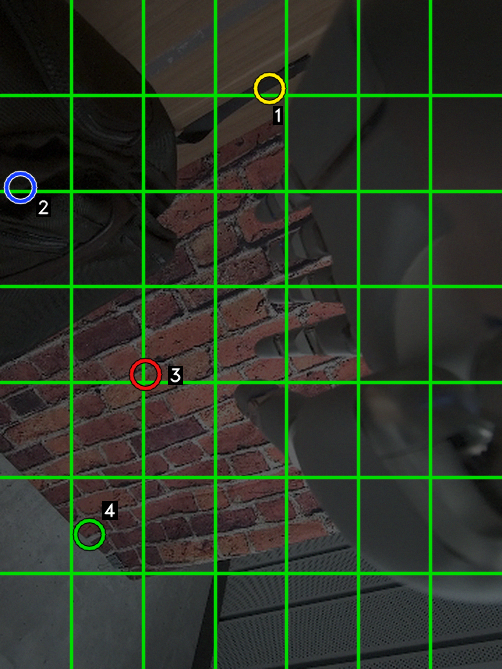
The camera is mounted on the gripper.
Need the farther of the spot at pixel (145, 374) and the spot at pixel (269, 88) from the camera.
spot at pixel (145, 374)
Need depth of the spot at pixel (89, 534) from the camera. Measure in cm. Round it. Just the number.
95
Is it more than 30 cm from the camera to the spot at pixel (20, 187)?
No.
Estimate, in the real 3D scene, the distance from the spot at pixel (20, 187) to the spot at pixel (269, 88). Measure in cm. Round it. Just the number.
39
